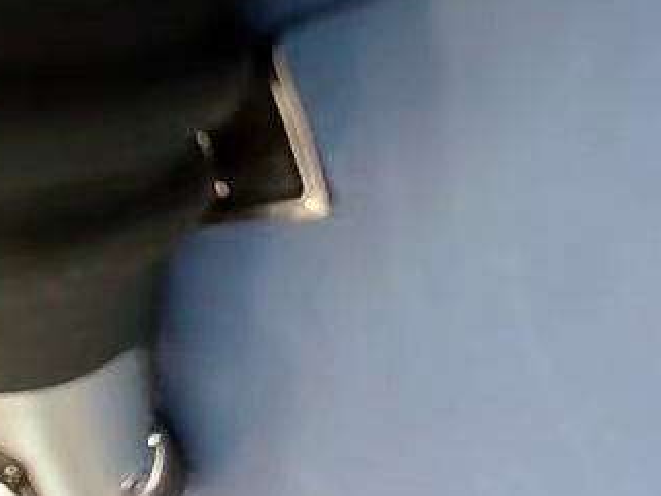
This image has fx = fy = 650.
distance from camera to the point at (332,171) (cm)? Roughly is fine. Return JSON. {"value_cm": 8}
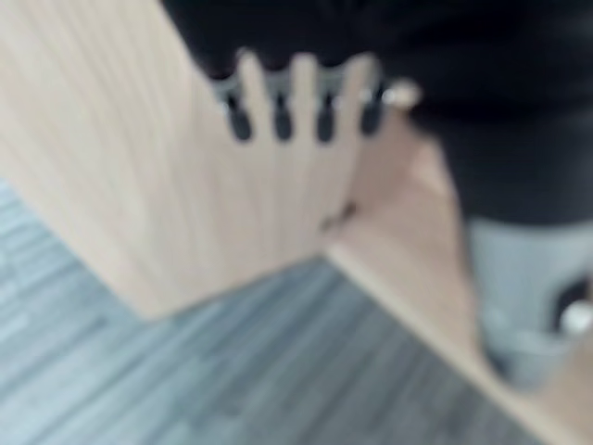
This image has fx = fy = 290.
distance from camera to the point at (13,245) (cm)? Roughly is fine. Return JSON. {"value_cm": 58}
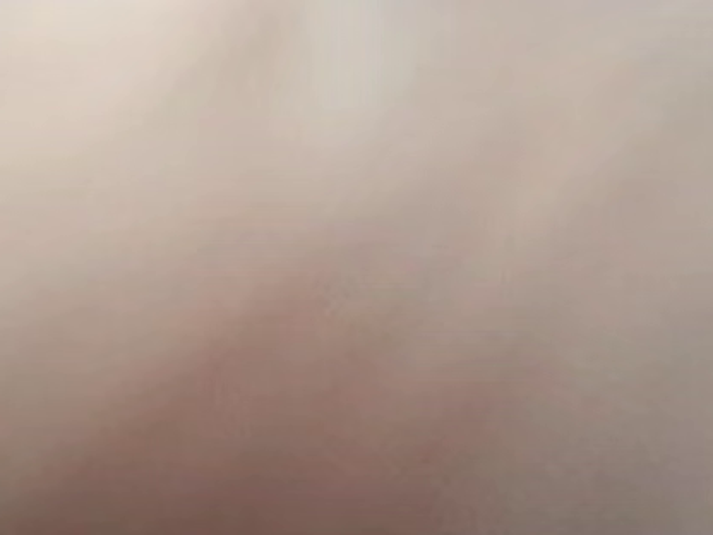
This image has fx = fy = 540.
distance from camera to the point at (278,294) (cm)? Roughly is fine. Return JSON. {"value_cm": 12}
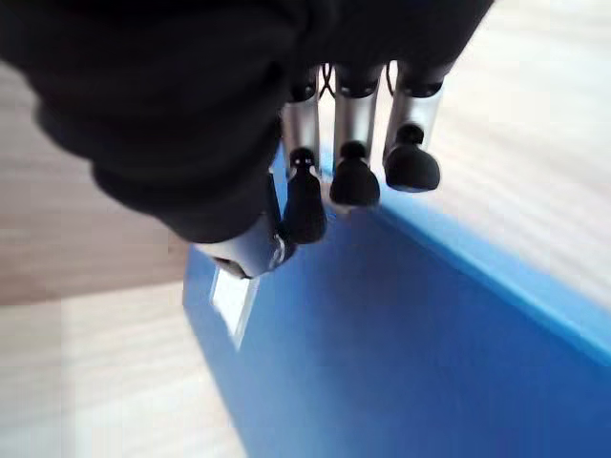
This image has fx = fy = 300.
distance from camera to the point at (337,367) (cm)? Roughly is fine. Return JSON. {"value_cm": 16}
